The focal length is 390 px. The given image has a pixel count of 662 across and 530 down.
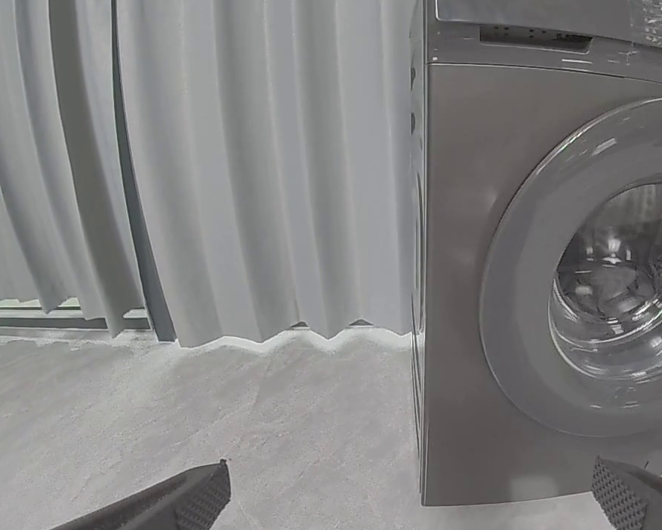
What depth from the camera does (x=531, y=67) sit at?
1.084 ft

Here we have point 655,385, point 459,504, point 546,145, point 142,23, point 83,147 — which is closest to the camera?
point 546,145

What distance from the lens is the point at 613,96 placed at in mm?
322

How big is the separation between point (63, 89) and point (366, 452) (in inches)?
46.58

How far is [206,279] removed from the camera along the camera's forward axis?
1.148 metres

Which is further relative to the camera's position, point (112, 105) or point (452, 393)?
point (112, 105)

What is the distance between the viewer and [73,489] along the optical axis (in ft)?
2.374

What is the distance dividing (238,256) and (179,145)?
33.5 centimetres

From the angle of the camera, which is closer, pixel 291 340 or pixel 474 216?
pixel 474 216

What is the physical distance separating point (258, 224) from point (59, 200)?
25.55 inches

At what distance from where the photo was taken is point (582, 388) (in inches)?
18.64

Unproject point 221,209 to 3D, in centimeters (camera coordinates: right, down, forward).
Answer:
(-29.4, -14.7, 103.3)

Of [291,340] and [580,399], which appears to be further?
[291,340]

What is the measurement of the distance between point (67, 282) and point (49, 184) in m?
0.451

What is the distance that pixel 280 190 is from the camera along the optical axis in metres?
1.024

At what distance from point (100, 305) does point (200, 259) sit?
1.399 ft

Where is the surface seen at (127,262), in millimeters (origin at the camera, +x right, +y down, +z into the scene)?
(-649, -11, 1185)

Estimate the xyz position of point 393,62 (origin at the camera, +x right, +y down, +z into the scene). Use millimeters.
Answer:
(130, -464, 818)

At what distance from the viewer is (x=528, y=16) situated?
304mm

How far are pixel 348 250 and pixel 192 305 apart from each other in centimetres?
49.9

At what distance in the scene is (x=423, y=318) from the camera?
473mm

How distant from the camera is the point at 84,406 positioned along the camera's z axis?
992mm

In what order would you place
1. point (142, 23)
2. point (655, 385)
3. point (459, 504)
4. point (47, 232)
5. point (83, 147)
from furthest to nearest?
point (47, 232) → point (83, 147) → point (142, 23) → point (459, 504) → point (655, 385)
